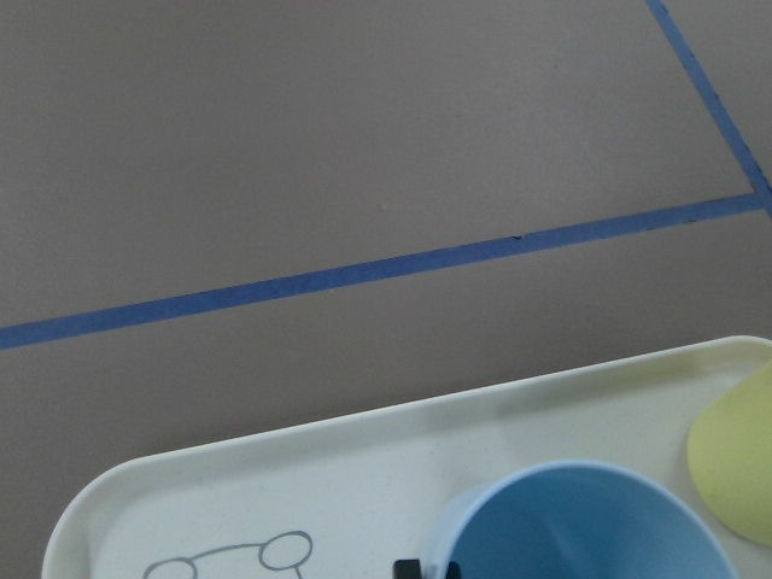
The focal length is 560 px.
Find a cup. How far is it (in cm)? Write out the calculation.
Pixel: (577, 519)
Opposite edges: (438, 519), (699, 519)
Size in pixels = 699 - 438 = 261 px
Actual size: about 8.5 cm
Distance from the camera = focal length * actual size / size in pixels = 560 * 8.5 / 261 = 18.2 cm
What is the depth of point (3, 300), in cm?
24.2
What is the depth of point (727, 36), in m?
0.331
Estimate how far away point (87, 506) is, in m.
0.201
